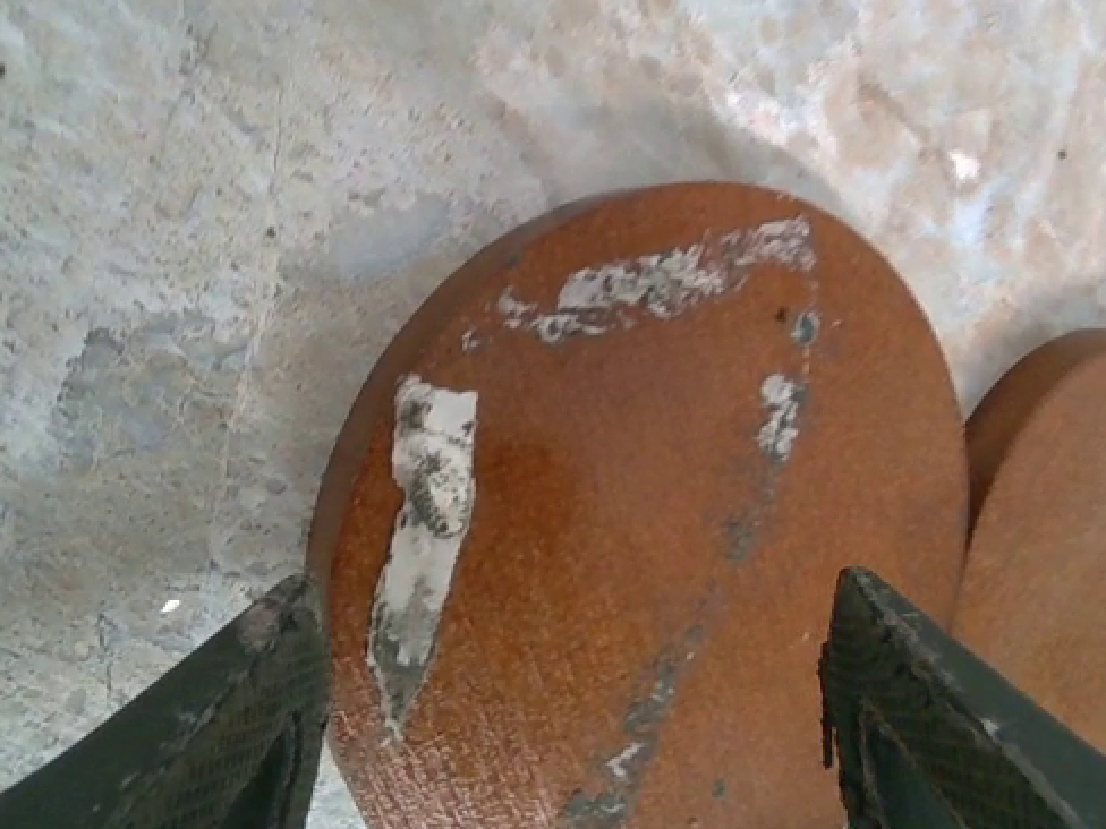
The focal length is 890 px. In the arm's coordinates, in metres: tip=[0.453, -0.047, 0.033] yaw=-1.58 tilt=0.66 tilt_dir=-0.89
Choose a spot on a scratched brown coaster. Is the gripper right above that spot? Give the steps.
Scratched brown coaster: at (615, 463)
Where the gripper would land: (512, 576)
Error right in the image ~ 0.015 m
Error up in the image ~ 0.012 m
Image right, in the arm's axes = (cos(yaw), sin(yaw)) = (cos(-1.58), sin(-1.58)) = (-0.009, -1.000)
Image up, in the arm's axes = (-sin(yaw), cos(yaw)) = (1.000, -0.009)
Move = error right * image right + error up * image up = 0.015 * (-0.009, -1.000) + 0.012 * (1.000, -0.009) = (0.012, -0.015) m
Target = tip + move = (0.453, -0.047) + (0.012, -0.015) = (0.465, -0.062) m
Length of the move = sqrt(0.012**2 + (-0.015)**2) = 0.019 m
Lined up (within 0.02 m)? 0.019 < 0.02, so yes
